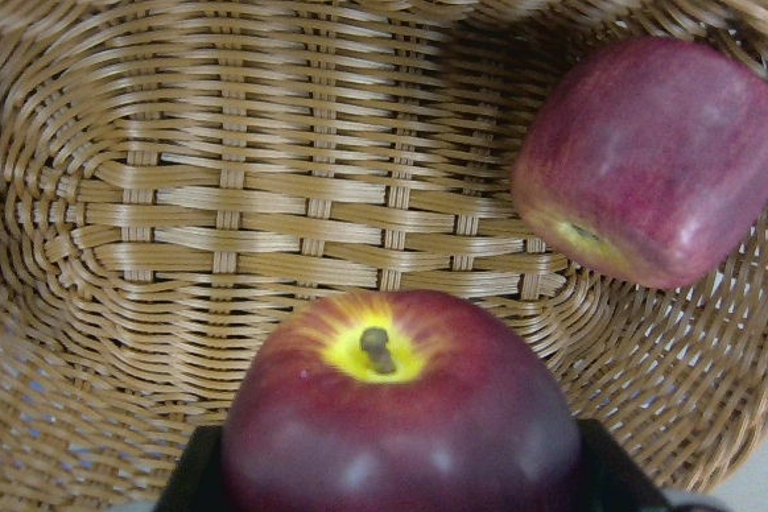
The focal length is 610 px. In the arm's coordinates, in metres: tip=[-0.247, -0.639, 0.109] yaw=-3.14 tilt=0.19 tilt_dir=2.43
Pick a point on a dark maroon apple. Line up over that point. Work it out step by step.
Dark maroon apple: at (399, 425)
Spot straight below the gripper: (345, 311)
Gap right in the image: about -0.006 m (as if seen from straight overhead; perspective puts the point's pixel right of the landing spot)
Gap up in the image: about 0.026 m (as if seen from straight overhead; perspective puts the point's pixel below the landing spot)
Image right, in the arm's axes = (cos(yaw), sin(yaw)) = (cos(-3.14), sin(-3.14)) = (-1.000, -0.002)
Image up, in the arm's axes = (-sin(yaw), cos(yaw)) = (0.002, -1.000)
Move = gap right * image right + gap up * image up = -0.006 * (-1.000, -0.002) + 0.026 * (0.002, -1.000) = (0.006, -0.026) m
Target = tip + move = (-0.247, -0.639) + (0.006, -0.026) = (-0.241, -0.665) m
Length of the move = sqrt(0.006^2 + (-0.026)^2) = 0.027 m
Lined up before the move (within 0.02 m)? 0.027 >= 0.02, so no
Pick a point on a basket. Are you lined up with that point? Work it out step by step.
Basket: at (189, 207)
Spot straight below the gripper: (345, 311)
Gap right in the image: about -0.060 m
Gap up in the image: about 0.047 m
Image right, in the arm's axes = (cos(yaw), sin(yaw)) = (cos(-3.14), sin(-3.14)) = (-1.000, -0.002)
Image up, in the arm's axes = (-sin(yaw), cos(yaw)) = (0.002, -1.000)
Move = gap right * image right + gap up * image up = -0.060 * (-1.000, -0.002) + 0.047 * (0.002, -1.000) = (0.060, -0.047) m
Target = tip + move = (-0.247, -0.639) + (0.060, -0.047) = (-0.187, -0.686) m
Length of the move = sqrt(0.060^2 + (-0.047)^2) = 0.076 m
Lined up (within 0.02 m)? 0.076 >= 0.02, so no
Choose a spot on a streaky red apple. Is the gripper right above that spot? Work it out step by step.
Streaky red apple: at (648, 161)
Spot straight below the gripper: (345, 311)
Gap right in the image: about 0.083 m
Gap up in the image: about 0.068 m
Image right, in the arm's axes = (cos(yaw), sin(yaw)) = (cos(-3.14), sin(-3.14)) = (-1.000, -0.002)
Image up, in the arm's axes = (-sin(yaw), cos(yaw)) = (0.002, -1.000)
Move = gap right * image right + gap up * image up = 0.083 * (-1.000, -0.002) + 0.068 * (0.002, -1.000) = (-0.083, -0.068) m
Target = tip + move = (-0.247, -0.639) + (-0.083, -0.068) = (-0.330, -0.707) m
Length of the move = sqrt((-0.083)^2 + (-0.068)^2) = 0.107 m
Lined up (within 0.02 m)? 0.107 >= 0.02, so no
